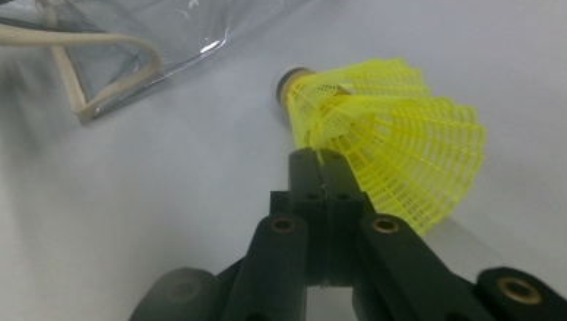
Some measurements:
1. Estimate the distance between the camera and the surface at (152,184). Round it.
Approx. 0.18m
2. The surface at (202,95) or the yellow shuttlecock @ (385,136): which one is nearer the camera?
The yellow shuttlecock @ (385,136)
3. Let me know whether the surface at (494,203) is farther from the camera than 0.06m.
Yes
4. Which sits in front relative to the camera, the surface at (82,76) or the surface at (401,311)?
The surface at (401,311)
5. What's the depth of the surface at (415,168) in this frame? Round it.
Approx. 0.14m
